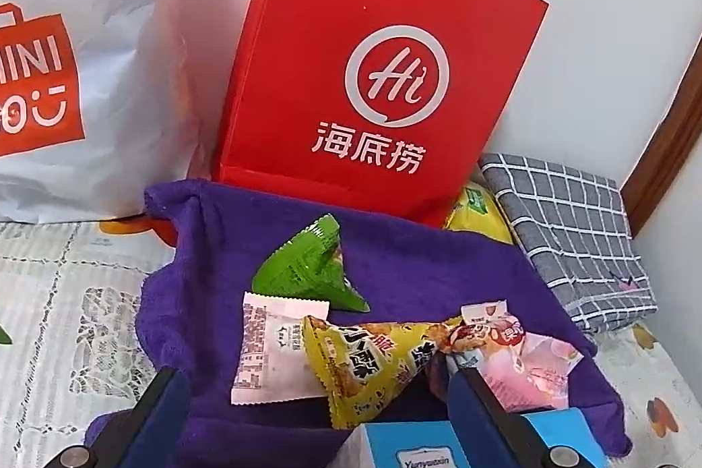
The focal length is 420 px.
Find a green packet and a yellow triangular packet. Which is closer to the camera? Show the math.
Green packet: pixel (306, 265), depth ≈ 26.1 cm
Yellow triangular packet: pixel (367, 363), depth ≈ 21.4 cm
Compare the depths: 21.4 < 26.1
Closer: yellow triangular packet
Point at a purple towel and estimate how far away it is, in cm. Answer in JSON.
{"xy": [414, 268], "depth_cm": 36.7}
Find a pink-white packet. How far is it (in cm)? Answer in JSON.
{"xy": [269, 356], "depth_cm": 22.5}
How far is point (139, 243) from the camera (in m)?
0.286
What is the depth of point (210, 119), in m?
0.381
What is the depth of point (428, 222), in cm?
39.3
